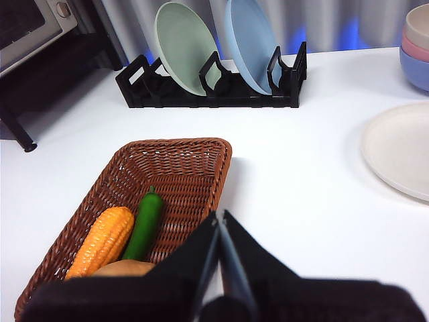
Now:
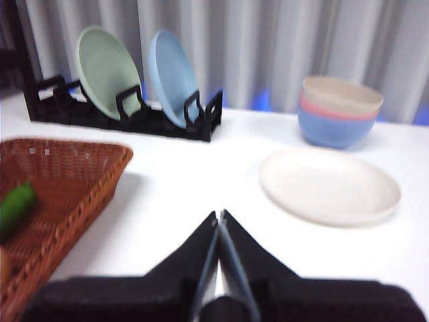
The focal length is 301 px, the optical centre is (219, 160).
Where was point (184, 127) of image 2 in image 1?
[270, 93]
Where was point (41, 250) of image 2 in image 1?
hidden
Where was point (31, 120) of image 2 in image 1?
[130, 108]
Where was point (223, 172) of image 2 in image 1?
[319, 144]
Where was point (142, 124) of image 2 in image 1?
[227, 95]
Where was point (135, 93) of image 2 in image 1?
[214, 62]
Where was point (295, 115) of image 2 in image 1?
[396, 50]
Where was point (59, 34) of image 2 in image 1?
[129, 7]
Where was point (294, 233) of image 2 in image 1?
[407, 216]
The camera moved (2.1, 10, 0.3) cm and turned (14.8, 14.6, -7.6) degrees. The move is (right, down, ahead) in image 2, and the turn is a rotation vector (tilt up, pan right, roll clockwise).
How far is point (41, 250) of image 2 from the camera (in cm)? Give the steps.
Match in image 1: hidden, so can't triangulate
Depth by eye ≈ 24.4 cm
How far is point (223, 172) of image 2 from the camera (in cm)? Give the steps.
Match in image 1: (319, 144)
Lens distortion: small
Corrected for the turn = (319, 144) rotated by (-14.8, -14.6, 7.6) degrees = (236, 230)
Disparity in y = 230 - 172 = 58 px
Pixels from centre = 230 - 160 = 70 px
Depth = (focal length × move down - pixels from centre × move ahead) / disparity = (301 × 10 - 70 × 0.3) / 58 = (3010 - 21) / 58 = 2989 / 58 = 51.5 cm
